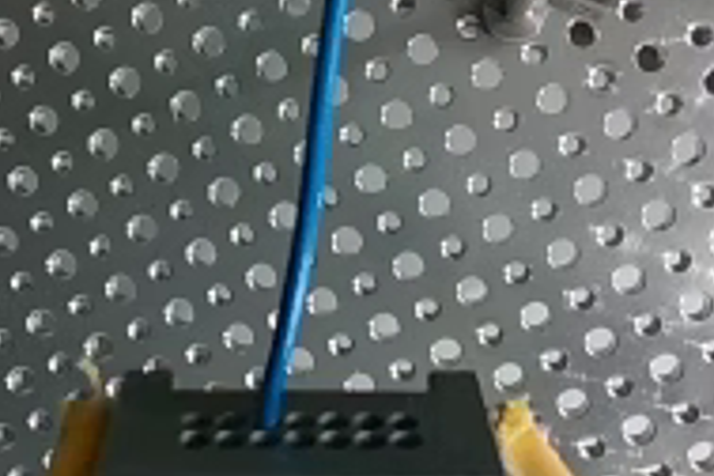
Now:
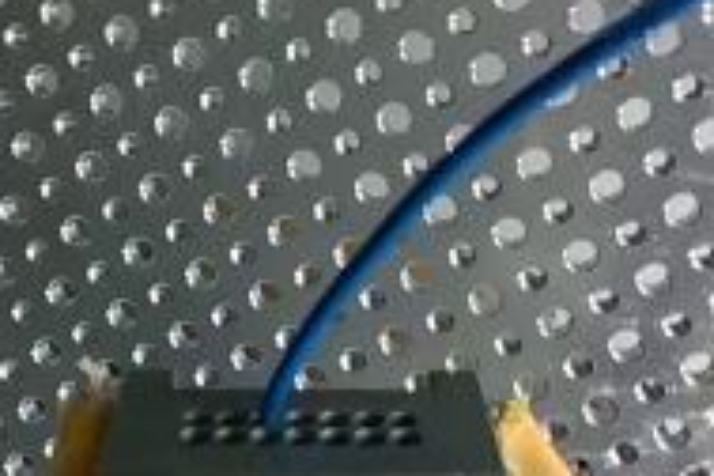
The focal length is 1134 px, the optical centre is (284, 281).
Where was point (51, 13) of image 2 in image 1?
out of view
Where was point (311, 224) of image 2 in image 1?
out of view
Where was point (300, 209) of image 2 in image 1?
out of view
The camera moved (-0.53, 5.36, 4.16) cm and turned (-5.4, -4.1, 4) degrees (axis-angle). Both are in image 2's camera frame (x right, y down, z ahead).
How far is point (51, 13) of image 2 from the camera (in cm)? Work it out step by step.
Match in image 1: out of view, so can't triangulate
Depth by eye ≈ 32.4 cm
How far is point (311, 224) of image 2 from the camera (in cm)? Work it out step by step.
Match in image 1: out of view, so can't triangulate
Depth by eye ≈ 32.3 cm
